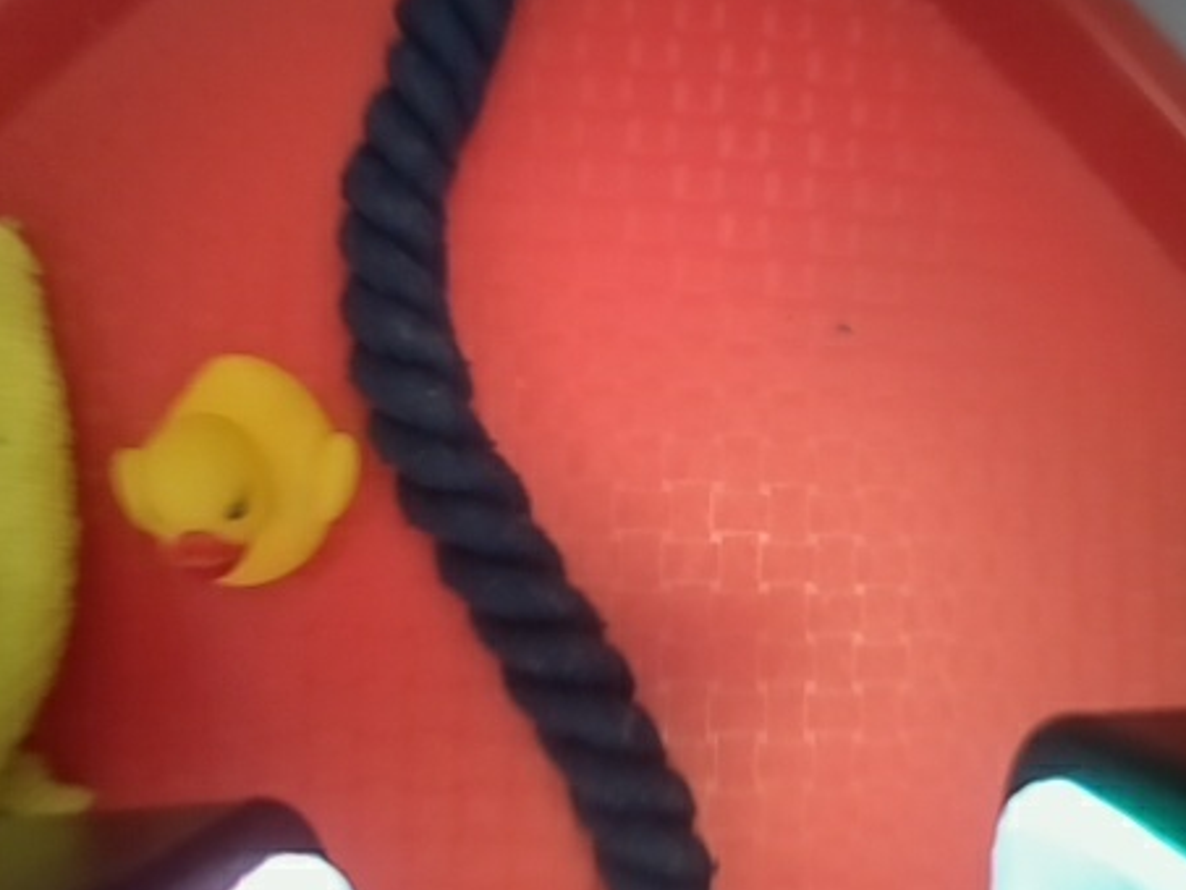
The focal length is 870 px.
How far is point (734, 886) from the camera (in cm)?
14.2
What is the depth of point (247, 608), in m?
0.135
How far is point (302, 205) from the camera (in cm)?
13.9
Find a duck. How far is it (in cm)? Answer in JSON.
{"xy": [244, 477], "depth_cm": 11.5}
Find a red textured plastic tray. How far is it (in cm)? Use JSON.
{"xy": [943, 393], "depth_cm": 14.8}
